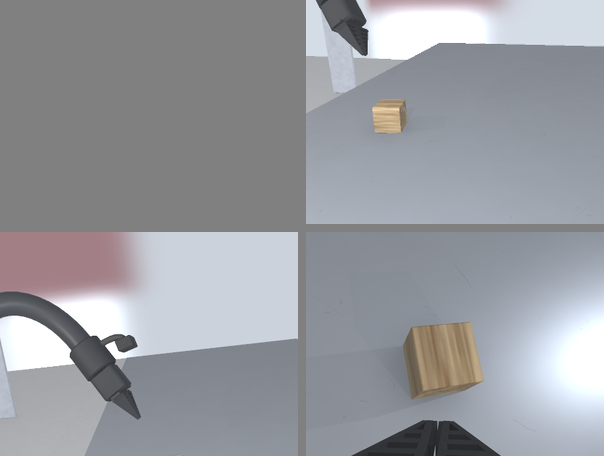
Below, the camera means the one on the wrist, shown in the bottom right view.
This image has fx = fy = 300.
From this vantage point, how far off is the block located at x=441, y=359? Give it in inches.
9.5 in.

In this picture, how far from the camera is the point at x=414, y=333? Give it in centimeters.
24.1 cm.

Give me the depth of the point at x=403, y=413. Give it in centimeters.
27.0 cm.

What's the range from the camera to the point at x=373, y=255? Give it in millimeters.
309 mm.

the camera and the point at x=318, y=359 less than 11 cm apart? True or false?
False.

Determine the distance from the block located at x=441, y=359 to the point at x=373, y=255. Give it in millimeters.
143 mm.

